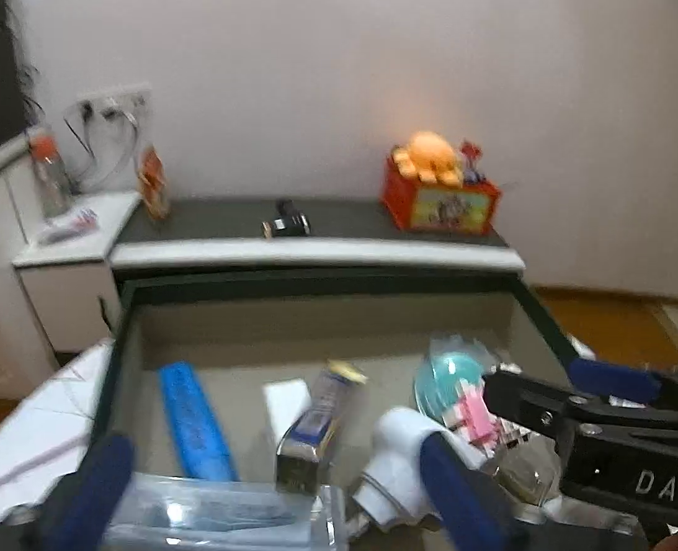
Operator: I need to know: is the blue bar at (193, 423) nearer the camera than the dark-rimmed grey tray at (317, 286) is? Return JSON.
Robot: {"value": true}
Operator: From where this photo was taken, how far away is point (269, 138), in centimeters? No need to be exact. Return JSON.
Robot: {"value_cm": 113}
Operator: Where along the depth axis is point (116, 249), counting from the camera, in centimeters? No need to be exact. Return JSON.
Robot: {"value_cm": 90}
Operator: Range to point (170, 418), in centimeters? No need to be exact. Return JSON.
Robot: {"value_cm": 19}
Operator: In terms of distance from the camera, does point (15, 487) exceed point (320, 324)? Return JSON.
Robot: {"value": false}
